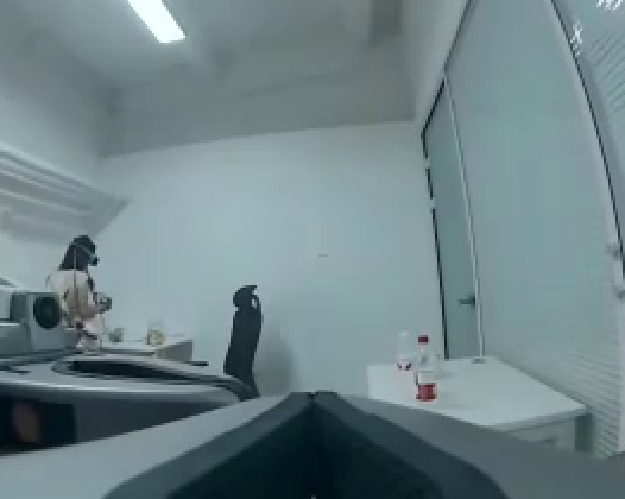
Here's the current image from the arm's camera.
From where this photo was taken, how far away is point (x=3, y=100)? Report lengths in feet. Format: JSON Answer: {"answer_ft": 6.8}
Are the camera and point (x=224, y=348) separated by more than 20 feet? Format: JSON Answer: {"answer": false}
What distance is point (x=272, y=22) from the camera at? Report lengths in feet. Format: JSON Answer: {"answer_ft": 9.3}
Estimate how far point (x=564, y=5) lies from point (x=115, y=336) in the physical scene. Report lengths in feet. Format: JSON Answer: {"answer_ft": 10.7}
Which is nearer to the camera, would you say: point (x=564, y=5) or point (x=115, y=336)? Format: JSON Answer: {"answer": "point (x=564, y=5)"}
